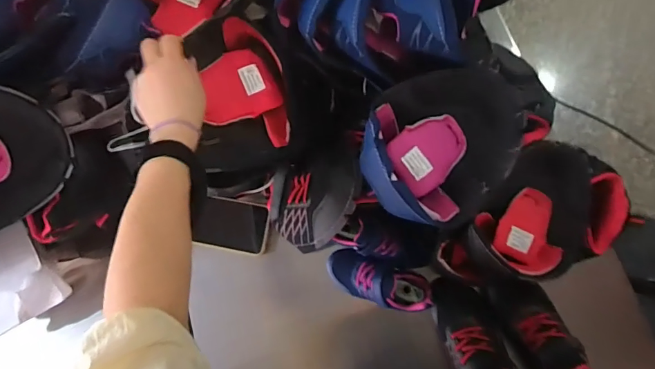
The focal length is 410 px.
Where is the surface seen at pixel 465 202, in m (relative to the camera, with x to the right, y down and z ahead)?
(0.159, 0.021, 0.476)

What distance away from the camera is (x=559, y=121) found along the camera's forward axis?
4.426 ft

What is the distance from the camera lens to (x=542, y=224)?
1.708 feet

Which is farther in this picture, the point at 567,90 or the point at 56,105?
the point at 567,90

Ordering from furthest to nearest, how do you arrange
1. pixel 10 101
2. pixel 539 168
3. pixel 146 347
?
pixel 539 168
pixel 10 101
pixel 146 347

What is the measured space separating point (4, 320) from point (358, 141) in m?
0.555

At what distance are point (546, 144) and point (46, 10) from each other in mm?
575

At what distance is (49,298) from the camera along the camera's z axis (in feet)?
1.859

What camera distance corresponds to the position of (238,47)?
537 mm

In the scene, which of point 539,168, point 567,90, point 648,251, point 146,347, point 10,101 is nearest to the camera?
point 146,347

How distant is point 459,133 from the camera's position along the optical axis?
49.1cm

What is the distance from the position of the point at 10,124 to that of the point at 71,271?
1.022 ft

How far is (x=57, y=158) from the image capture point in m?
0.466

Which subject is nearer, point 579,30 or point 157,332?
point 157,332

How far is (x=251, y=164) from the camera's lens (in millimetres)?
551

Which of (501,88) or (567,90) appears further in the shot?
(567,90)

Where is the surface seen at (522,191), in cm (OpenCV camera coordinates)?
(24.5, 0.9, 51.9)

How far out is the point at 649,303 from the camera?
4.048 feet

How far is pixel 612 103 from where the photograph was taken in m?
1.330

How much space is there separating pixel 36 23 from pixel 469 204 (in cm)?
50.2

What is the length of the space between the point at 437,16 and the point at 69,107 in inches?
18.05

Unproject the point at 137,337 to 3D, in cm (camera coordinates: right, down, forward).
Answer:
(-14.5, 11.7, 31.5)

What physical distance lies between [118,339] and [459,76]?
430mm
